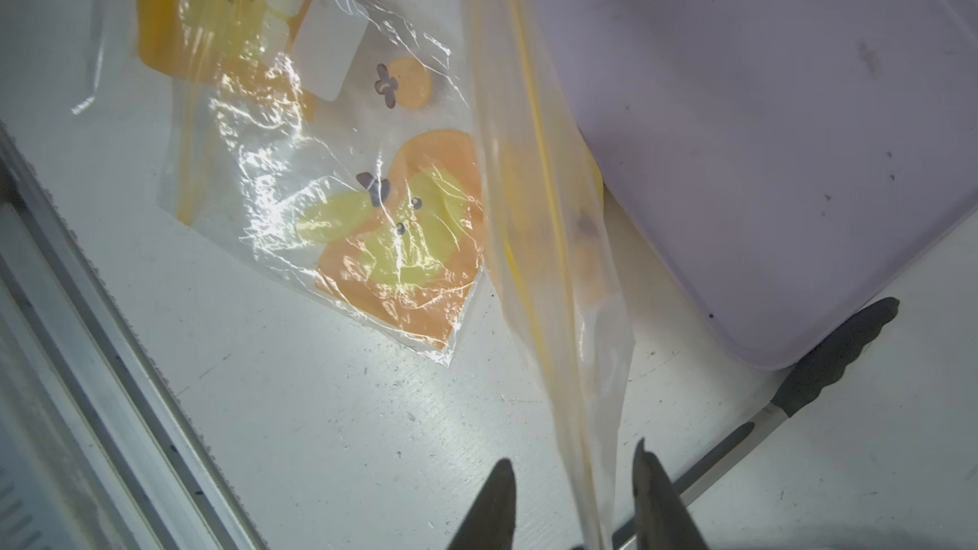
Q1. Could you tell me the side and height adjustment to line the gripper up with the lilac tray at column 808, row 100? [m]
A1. right 0.189 / up 0.061

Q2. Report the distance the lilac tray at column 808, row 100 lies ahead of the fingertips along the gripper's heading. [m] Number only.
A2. 0.222

